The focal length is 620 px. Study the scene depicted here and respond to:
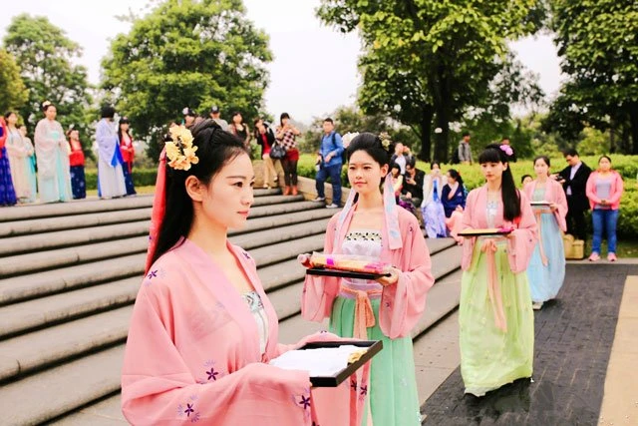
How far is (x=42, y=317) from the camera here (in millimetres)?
5309

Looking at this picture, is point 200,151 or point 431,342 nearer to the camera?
point 200,151

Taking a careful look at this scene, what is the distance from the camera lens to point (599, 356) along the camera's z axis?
20.9 feet

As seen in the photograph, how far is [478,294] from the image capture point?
19.2 feet

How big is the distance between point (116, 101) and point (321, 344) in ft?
113

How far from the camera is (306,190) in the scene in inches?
544

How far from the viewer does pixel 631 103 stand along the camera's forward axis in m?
22.6

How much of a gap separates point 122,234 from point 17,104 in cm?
2744

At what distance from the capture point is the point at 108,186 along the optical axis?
1201cm

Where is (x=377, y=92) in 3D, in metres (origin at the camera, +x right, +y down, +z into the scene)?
(2.27, -4.70, 24.30)

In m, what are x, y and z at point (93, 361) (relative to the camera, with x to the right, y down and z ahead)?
(-1.81, 1.19, 5.01)

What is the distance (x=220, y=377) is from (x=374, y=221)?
2159 millimetres

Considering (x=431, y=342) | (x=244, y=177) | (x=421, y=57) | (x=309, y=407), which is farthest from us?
(x=421, y=57)

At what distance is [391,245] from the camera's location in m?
3.86

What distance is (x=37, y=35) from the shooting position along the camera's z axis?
38656 mm

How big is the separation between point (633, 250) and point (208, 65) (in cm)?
2541

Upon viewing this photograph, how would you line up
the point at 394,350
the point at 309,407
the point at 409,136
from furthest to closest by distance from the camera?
the point at 409,136 > the point at 394,350 > the point at 309,407

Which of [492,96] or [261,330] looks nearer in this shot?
[261,330]

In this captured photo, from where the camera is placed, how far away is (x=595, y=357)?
6340 millimetres

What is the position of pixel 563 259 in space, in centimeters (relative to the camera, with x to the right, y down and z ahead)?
(370, 71, 941)

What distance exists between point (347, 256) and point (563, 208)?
710 cm

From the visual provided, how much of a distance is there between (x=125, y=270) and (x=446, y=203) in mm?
8470
